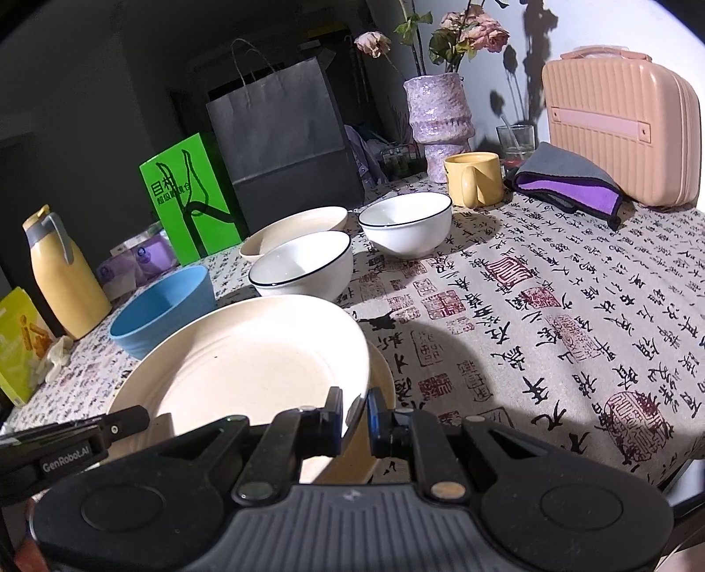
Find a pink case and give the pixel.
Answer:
(621,128)

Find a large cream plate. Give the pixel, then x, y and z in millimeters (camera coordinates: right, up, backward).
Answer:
(247, 365), at (-75, -34, -224)

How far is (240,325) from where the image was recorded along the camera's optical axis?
24.7 centimetres

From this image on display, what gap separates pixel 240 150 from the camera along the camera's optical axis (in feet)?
1.976

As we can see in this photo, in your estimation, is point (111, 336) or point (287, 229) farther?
point (287, 229)

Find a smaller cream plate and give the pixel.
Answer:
(290,231)

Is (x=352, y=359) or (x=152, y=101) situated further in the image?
(x=152, y=101)

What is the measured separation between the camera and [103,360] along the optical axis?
440mm

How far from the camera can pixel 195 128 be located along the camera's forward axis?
10.957 ft

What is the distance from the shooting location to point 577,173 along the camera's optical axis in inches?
14.30

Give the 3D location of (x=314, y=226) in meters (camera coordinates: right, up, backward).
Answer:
(-0.074, 0.176, -0.614)

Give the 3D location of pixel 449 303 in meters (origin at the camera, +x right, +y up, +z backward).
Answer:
(0.091, 0.014, -0.303)

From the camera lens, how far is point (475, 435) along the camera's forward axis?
0.075 m

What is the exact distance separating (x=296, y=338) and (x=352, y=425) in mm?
111

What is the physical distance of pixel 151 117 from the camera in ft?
7.336

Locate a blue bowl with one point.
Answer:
[162, 308]

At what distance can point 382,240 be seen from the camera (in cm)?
37.0

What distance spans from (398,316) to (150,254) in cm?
71.2

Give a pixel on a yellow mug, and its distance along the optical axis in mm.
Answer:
(474, 177), 437 mm

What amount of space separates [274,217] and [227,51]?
14.783 ft

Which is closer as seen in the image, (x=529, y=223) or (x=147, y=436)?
(x=147, y=436)

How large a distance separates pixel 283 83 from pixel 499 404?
65.8 centimetres

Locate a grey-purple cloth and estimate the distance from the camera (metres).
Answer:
[568, 182], 0.380 metres
